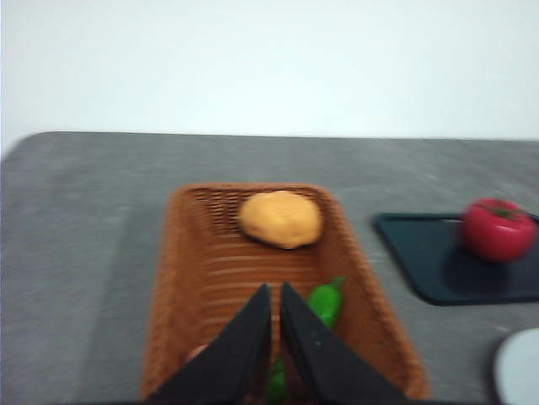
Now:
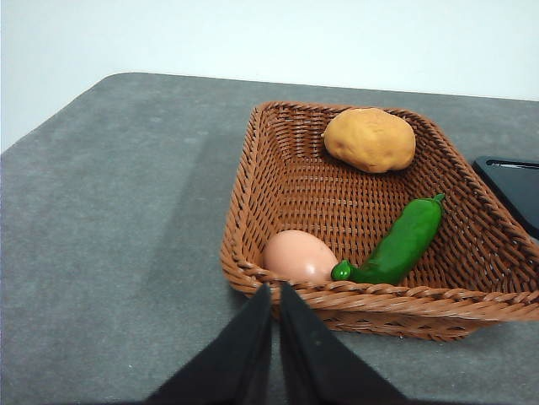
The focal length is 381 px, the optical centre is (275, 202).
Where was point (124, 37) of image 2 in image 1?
[35, 99]
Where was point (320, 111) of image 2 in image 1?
[235, 191]
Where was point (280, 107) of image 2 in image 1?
[196, 190]
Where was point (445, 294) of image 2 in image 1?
out of view
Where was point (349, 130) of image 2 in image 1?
[261, 216]
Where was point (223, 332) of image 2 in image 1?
on the gripper
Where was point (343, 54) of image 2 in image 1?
[259, 107]
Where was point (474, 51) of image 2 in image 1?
[375, 100]
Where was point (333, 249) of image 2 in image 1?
hidden
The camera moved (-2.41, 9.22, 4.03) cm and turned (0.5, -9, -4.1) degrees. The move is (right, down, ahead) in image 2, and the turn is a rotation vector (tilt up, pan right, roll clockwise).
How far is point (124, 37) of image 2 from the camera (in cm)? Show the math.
Match in image 1: (35, 99)
Lens distortion: small
With the camera's turn undone = (35, 99) rotated by (-0.5, 9, 4.1) degrees = (119, 97)
Disparity in y = 97 − 37 = 60 px
Pixels from centre = 97 − 202 = -105 px
Depth = (focal length × move down − pixels from centre × move ahead) / disparity = (381 × 9.22 − (-105) × 4.03) / 60 = (3512.82 − (-423.15)) / 60 = 3935.97 / 60 = 65.6 cm
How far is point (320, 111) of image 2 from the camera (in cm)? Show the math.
Match in image 1: (235, 191)
Lens distortion: small
With the camera's turn undone = (235, 191) rotated by (-0.5, 9, 4.1) degrees = (296, 194)
Disparity in y = 194 − 111 = 83 px
Pixels from centre = 194 − 202 = -8 px
Depth = (focal length × move down − pixels from centre × move ahead) / disparity = (381 × 9.22 − (-8) × 4.03) / 83 = (3512.82 − (-32.24)) / 83 = 3545.06 / 83 = 42.7 cm
